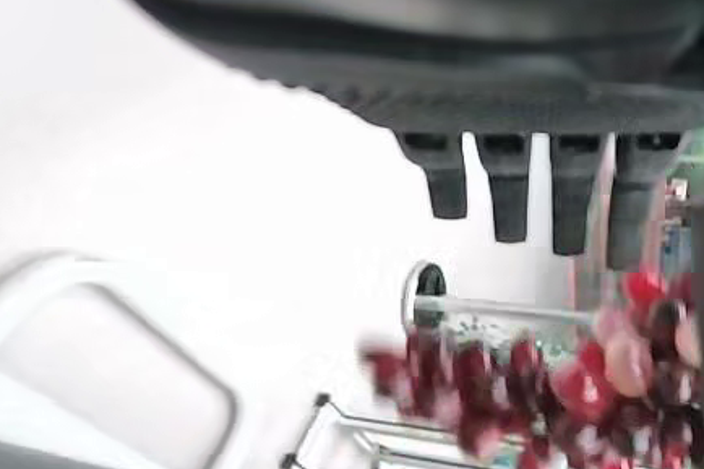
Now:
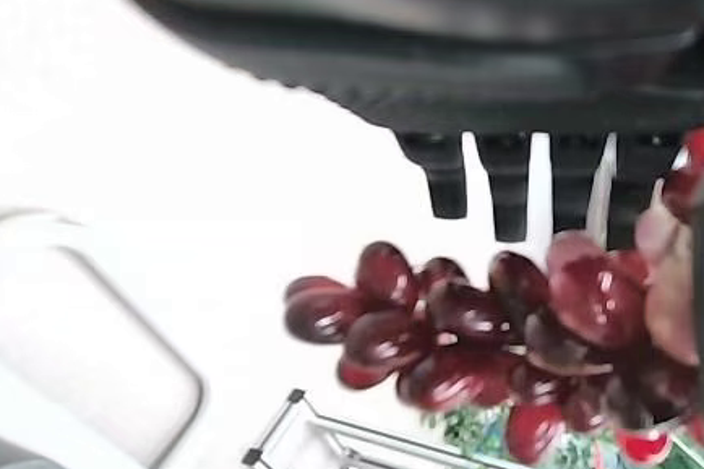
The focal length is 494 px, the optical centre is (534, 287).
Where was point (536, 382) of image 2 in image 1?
moved
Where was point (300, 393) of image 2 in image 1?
[326, 397]
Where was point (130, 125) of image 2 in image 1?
[134, 158]
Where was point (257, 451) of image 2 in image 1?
[292, 456]
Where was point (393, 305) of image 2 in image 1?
moved
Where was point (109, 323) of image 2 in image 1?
[140, 349]
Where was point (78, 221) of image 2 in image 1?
[99, 256]
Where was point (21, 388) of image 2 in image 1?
[68, 420]
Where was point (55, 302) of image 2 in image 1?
[89, 335]
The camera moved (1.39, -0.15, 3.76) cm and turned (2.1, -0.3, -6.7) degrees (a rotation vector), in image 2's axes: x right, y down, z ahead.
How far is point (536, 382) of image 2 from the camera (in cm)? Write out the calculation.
In image 1: it moved, so can't triangulate
Depth ≈ 13.6 cm
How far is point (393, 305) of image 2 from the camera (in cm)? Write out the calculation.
In image 1: it moved, so can't triangulate
Depth ≈ 15.1 cm
